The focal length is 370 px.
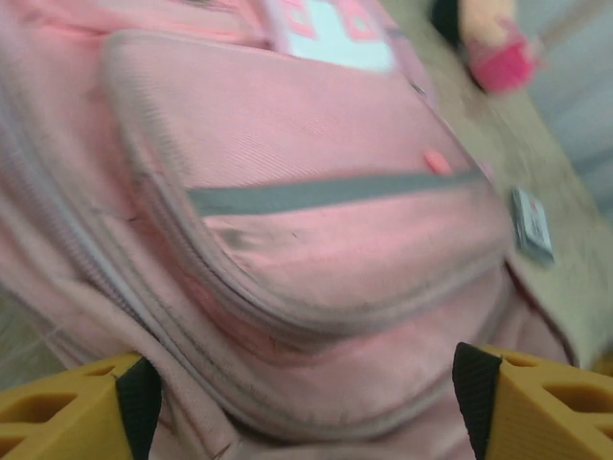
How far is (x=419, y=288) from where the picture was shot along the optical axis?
0.158 metres

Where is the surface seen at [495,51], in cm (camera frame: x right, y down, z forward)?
(24.8, -22.7, 47.5)

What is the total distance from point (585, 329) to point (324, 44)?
16.31 inches

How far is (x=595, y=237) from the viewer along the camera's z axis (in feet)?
1.726

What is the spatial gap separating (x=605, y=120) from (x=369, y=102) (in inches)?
23.48

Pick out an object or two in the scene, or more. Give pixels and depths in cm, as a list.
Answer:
- grey reflective strip [326, 192]: 14.9 cm

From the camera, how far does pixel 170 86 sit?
131mm

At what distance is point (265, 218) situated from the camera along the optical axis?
0.123 m

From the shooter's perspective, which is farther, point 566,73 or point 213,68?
point 566,73

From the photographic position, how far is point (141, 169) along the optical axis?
0.107 metres

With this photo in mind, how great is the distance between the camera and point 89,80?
0.416ft

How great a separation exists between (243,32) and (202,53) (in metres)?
0.066

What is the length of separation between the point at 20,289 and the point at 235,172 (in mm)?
70

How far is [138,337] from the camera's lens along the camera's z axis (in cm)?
9.3

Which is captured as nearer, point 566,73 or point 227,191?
point 227,191

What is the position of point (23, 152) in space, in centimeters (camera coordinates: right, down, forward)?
(-7.7, -2.1, 10.2)

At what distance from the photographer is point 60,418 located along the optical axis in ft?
0.206
